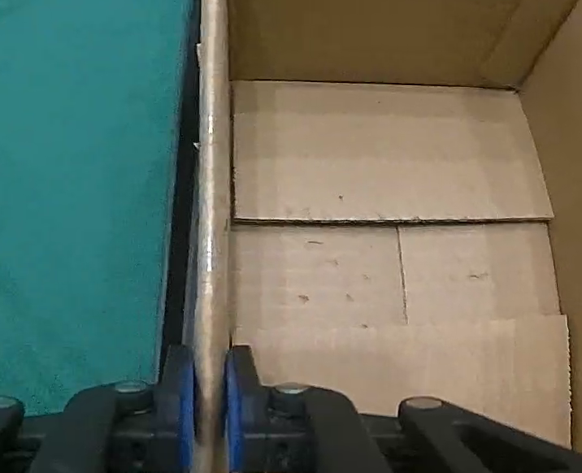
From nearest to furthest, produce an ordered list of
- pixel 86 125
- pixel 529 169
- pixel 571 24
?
1. pixel 571 24
2. pixel 529 169
3. pixel 86 125

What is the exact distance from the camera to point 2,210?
0.243 m

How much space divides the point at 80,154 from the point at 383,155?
0.130m

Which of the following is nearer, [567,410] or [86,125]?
[567,410]

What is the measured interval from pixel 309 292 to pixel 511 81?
122 mm

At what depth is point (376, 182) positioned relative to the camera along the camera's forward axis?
222mm

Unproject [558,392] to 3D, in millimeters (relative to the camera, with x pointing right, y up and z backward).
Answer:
(99, -57, -202)

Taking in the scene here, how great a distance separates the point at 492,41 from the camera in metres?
0.213

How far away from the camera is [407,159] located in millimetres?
226

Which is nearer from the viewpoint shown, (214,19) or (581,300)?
(214,19)

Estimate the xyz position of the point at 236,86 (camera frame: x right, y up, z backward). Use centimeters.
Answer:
(-2.1, 5.9, -23.5)

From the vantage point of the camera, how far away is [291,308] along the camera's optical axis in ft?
0.675

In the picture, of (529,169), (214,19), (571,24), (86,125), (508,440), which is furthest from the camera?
(86,125)

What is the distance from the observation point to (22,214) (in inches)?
9.53

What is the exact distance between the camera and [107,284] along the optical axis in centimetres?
23.3

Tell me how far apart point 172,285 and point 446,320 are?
0.096m

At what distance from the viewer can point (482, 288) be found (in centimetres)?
21.4

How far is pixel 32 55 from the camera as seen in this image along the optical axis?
0.272m

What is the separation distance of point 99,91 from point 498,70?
17.6cm

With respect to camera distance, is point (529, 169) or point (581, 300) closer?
point (581, 300)

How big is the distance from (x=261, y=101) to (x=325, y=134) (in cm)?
2.9

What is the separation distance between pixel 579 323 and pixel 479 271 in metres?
0.043

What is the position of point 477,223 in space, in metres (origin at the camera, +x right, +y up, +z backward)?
(0.071, 0.005, -0.222)
